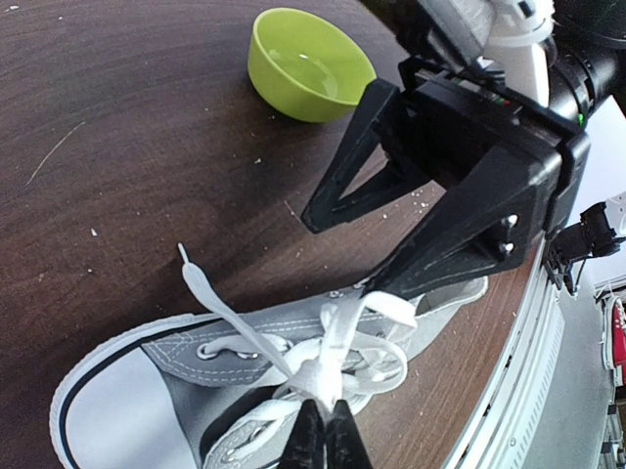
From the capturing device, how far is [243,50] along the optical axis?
0.844 ft

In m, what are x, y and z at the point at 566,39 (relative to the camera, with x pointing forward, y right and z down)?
(0.111, 0.123, -0.103)

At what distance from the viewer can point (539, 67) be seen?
0.086 meters

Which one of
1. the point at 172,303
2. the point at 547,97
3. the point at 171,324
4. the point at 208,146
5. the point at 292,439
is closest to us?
the point at 292,439

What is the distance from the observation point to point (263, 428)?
12.3 centimetres

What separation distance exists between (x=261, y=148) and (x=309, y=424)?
0.651ft

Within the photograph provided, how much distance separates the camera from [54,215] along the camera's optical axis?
5.52 inches

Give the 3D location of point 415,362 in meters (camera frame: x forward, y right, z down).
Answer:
(0.242, 0.074, 0.093)

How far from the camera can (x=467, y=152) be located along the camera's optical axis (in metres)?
0.132

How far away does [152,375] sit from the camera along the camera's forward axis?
0.110 meters

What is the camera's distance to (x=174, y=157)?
7.57 inches

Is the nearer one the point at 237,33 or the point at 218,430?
the point at 218,430

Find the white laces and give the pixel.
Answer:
(315, 374)

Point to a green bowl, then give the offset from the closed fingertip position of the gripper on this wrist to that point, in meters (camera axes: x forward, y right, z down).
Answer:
[311, 63], offset (0.180, -0.010, -0.220)

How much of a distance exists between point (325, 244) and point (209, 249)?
0.083 metres

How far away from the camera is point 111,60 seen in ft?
0.605

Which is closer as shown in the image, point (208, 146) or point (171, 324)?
point (171, 324)

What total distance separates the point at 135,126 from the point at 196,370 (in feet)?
0.527

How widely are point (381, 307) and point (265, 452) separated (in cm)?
9.2
